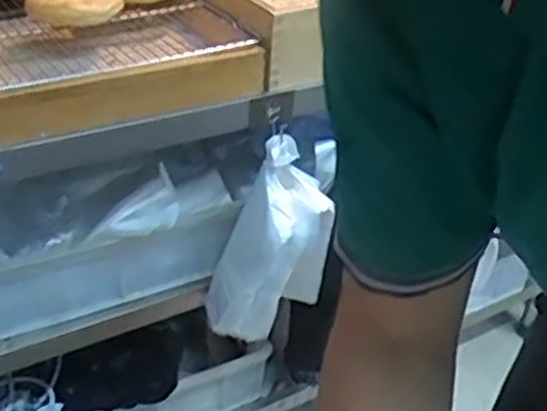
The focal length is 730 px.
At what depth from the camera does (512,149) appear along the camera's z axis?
0.883ft

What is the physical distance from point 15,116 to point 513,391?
0.551 m

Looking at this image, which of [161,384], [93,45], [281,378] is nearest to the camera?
[93,45]

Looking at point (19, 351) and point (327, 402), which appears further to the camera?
point (19, 351)

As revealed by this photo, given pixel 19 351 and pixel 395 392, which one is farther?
pixel 19 351

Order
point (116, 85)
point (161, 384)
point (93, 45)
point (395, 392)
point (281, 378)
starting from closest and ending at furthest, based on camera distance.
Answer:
point (395, 392), point (116, 85), point (93, 45), point (161, 384), point (281, 378)

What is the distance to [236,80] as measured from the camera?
88.2cm

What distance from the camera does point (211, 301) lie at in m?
1.012

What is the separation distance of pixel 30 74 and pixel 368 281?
701mm

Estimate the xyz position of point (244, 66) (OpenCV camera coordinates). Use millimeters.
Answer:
(-35, -167, 881)

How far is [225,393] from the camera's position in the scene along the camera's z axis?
4.246 feet

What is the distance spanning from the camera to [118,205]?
0.971 meters

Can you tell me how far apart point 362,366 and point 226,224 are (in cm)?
66.2

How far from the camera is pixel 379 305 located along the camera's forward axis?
0.408 m

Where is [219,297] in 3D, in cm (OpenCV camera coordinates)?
(-7.4, 12.6, 100.3)

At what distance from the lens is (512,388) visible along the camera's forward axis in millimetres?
602

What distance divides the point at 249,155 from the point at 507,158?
0.854 meters

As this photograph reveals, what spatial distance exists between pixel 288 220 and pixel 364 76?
63.7 cm

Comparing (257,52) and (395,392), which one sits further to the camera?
(257,52)

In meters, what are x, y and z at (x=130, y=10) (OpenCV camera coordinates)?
(-0.186, -0.253, 0.949)

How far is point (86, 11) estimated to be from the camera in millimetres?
883

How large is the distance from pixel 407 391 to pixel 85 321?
2.222 feet

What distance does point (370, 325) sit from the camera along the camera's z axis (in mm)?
410
